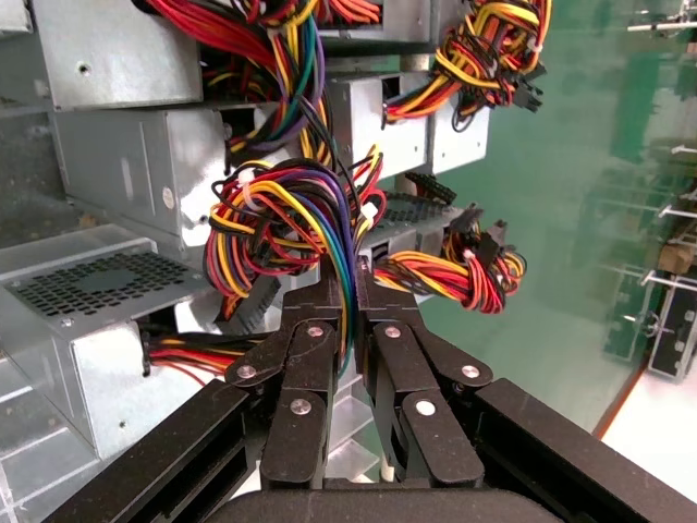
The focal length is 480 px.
- Depth to the box at (x=92, y=348), please. In m, please.
- Estimated at 0.211 metres.
- The spot at pixel (x=484, y=258): how much farther than the spot at pixel (x=179, y=97) in m?
- 0.133 metres farther.
- Which is at less depth: the spot at pixel (x=650, y=487) or the spot at pixel (x=367, y=123)?
- The spot at pixel (x=650, y=487) is closest.
- Given the spot at pixel (x=19, y=306) and the spot at pixel (x=487, y=88), return the one farther from the camera.
- The spot at pixel (x=487, y=88) is more distant.
- Range to the spot at pixel (x=479, y=31) in m?
- Somewhere near 0.290 metres.
- How far would I have to move to get from the spot at pixel (x=484, y=258) to the spot at pixel (x=479, y=31) in a straight line in m?
- Looks like 0.147 metres.
- Give me the direct distance from the box at (x=92, y=348) to the spot at pixel (x=487, y=88). In m, please.
- It's about 0.271 metres.
